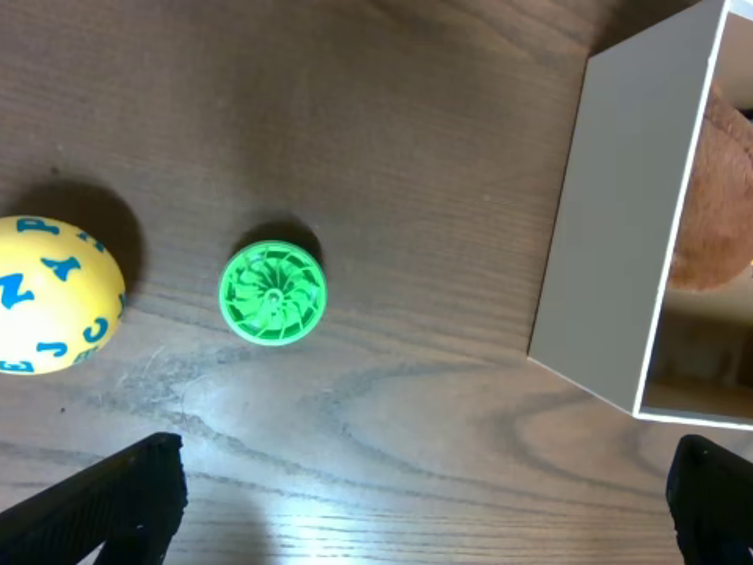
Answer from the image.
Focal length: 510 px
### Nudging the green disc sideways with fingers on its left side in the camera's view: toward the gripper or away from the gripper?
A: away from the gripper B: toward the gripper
B: toward the gripper

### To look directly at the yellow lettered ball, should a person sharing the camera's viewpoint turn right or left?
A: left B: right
A: left

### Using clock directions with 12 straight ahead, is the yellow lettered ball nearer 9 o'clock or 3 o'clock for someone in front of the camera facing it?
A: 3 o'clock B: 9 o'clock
A: 3 o'clock

